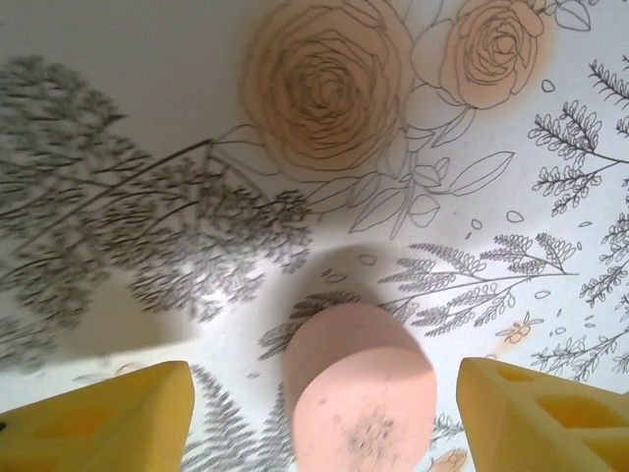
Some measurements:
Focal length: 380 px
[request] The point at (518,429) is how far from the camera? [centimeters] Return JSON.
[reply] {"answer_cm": 6.6}
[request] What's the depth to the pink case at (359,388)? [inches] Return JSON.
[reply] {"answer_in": 3.6}
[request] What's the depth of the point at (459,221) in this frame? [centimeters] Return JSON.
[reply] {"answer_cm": 11.1}
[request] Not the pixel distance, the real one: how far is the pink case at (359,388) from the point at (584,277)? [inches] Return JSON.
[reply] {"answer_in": 3.9}
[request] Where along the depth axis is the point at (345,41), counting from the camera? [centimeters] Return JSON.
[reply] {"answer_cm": 8.3}
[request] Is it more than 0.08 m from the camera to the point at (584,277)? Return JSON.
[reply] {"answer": true}
